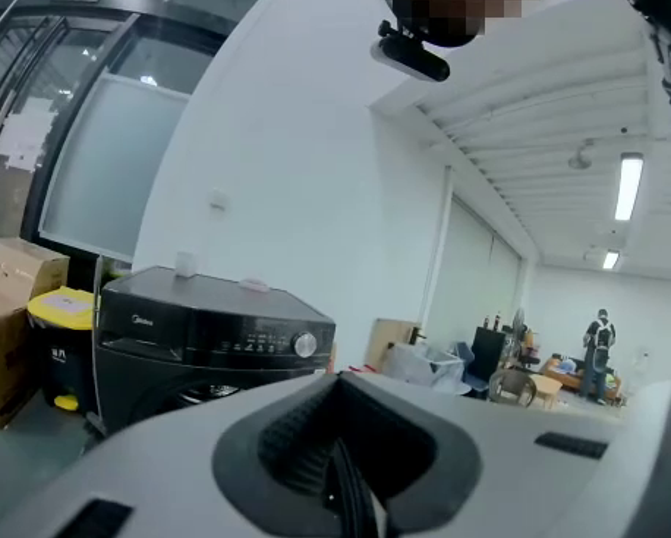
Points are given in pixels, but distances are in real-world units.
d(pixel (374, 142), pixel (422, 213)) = 74.4 centimetres
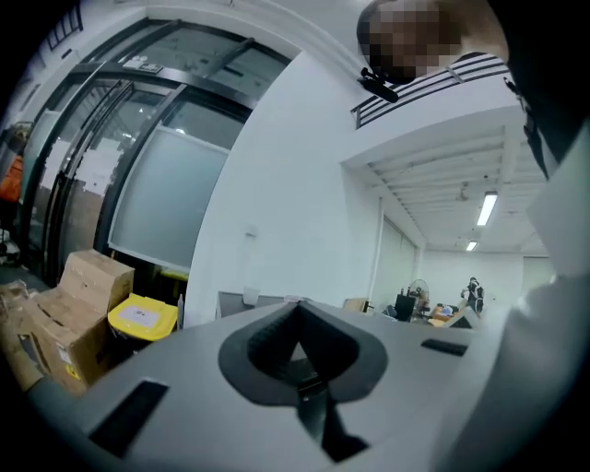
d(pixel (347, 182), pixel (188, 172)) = 165.8 centimetres
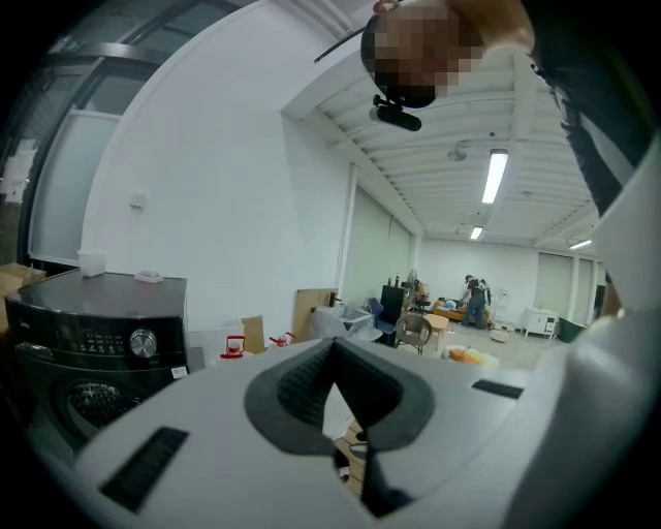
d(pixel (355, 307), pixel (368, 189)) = 186.9 centimetres
